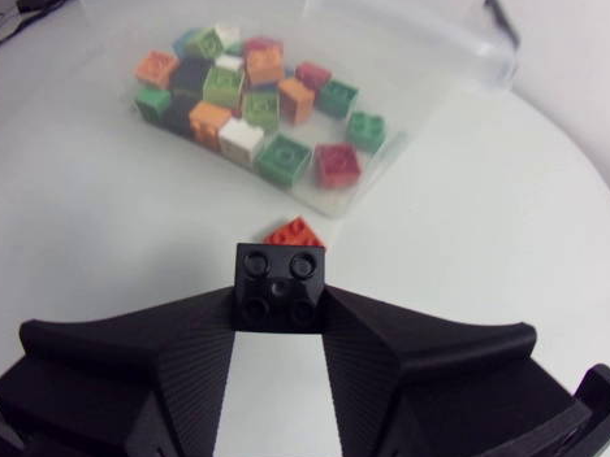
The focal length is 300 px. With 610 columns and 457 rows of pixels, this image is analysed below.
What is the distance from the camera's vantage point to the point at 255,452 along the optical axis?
0.154 m

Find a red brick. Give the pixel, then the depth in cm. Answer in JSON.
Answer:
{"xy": [294, 233], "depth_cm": 20.3}

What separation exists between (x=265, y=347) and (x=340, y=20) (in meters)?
0.186

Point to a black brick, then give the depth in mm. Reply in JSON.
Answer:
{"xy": [282, 278], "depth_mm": 95}

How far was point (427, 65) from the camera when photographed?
0.254ft

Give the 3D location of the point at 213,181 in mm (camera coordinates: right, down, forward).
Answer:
(-75, -39, 233)

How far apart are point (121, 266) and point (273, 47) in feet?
0.606

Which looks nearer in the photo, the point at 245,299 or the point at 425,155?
the point at 245,299

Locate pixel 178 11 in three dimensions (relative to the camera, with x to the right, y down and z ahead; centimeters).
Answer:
(-6.0, -10.6, 10.6)

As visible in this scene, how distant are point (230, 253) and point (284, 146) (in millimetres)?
86

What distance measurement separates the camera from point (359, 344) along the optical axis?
63mm

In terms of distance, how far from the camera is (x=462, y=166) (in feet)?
0.931

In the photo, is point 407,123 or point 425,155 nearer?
point 407,123

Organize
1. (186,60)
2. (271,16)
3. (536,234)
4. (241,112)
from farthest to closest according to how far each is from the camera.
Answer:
(536,234) > (241,112) > (186,60) > (271,16)

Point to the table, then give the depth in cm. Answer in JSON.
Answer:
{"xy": [73, 243], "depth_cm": 19.0}

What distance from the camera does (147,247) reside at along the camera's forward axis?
202 mm

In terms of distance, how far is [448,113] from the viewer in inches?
12.64

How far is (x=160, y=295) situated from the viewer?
0.189m

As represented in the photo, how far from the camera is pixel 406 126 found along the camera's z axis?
11.8cm

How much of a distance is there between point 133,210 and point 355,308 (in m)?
0.209
